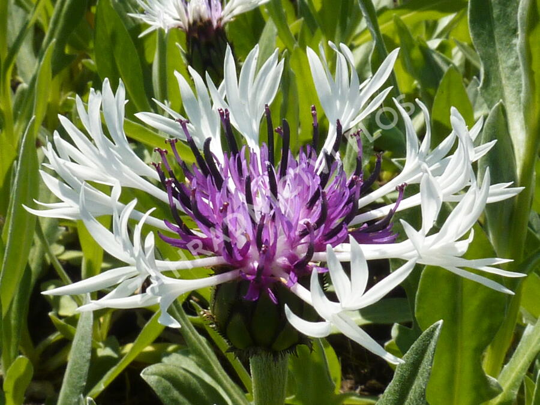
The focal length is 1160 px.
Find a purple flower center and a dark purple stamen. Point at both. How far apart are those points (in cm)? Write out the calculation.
Purple flower center: pixel (267, 205), depth ≈ 15.3 cm
Dark purple stamen: pixel (269, 134), depth ≈ 17.1 cm
Difference in the image plane ≈ 1.0 cm
Depth difference = 17.1 - 15.3 = 1.8 cm
Distance = √(difference in the image plane² + depth difference²) = √(1.0² + 1.8²) = 2.1 cm
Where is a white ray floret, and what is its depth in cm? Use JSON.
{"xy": [441, 240], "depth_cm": 13.6}
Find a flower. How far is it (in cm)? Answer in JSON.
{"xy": [266, 203], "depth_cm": 15.4}
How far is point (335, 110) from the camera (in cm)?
17.2
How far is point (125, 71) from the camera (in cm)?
21.3
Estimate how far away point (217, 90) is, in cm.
17.7
